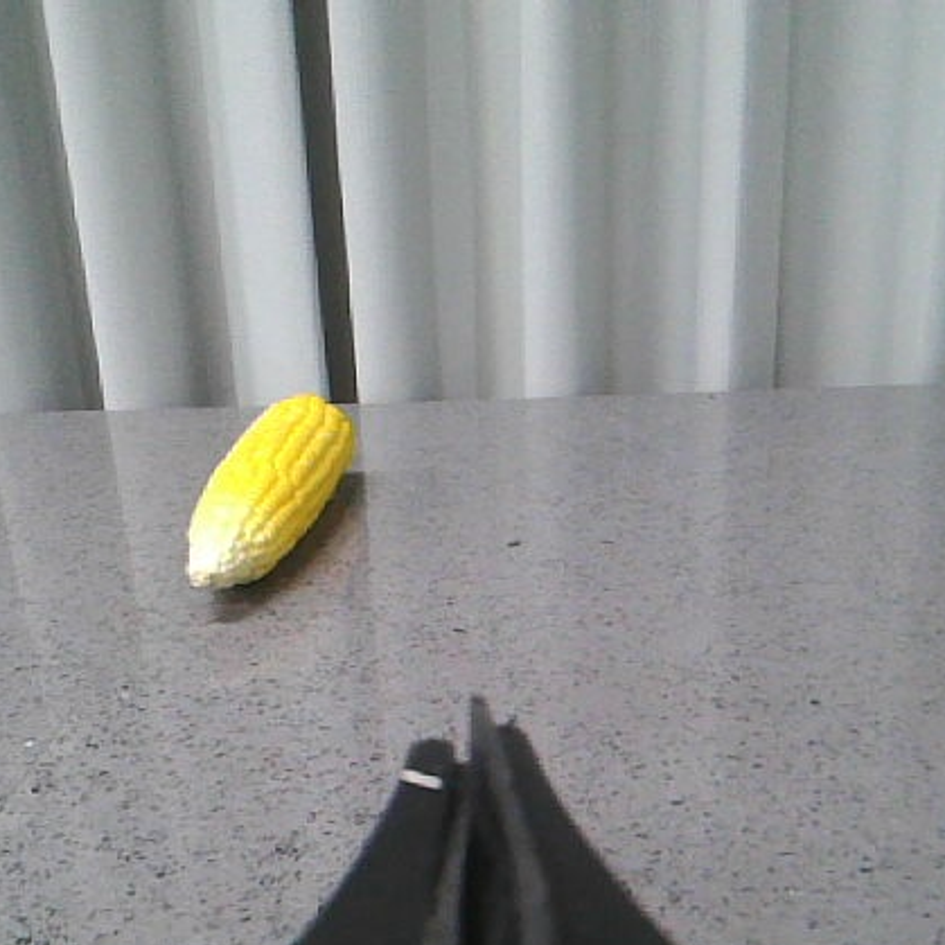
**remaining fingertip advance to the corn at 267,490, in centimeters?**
About 33.2 cm.

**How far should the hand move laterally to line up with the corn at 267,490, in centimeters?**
8.2 cm left.

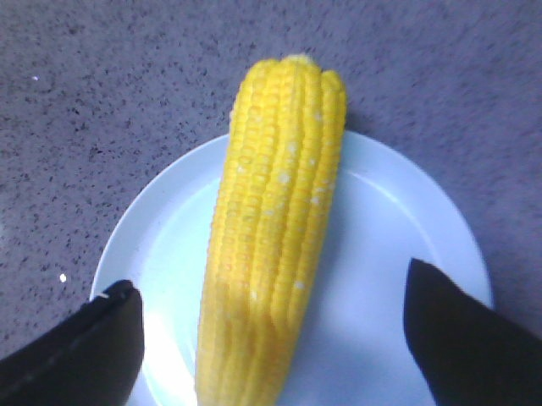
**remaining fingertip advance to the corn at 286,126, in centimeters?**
About 6.9 cm.

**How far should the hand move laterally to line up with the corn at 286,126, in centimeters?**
0.4 cm right.

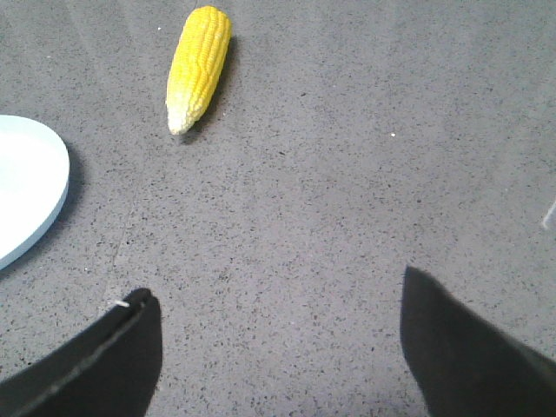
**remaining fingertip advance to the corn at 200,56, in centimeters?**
About 34.6 cm.

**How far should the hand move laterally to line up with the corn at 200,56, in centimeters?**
7.9 cm left.

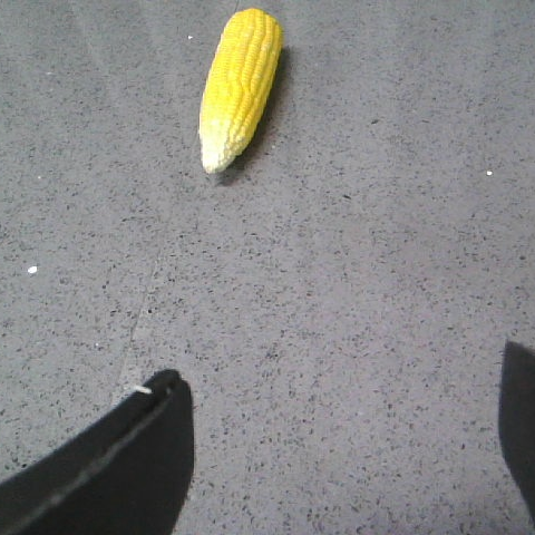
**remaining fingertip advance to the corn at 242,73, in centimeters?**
About 34.6 cm.

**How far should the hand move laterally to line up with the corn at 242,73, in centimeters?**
7.9 cm left.

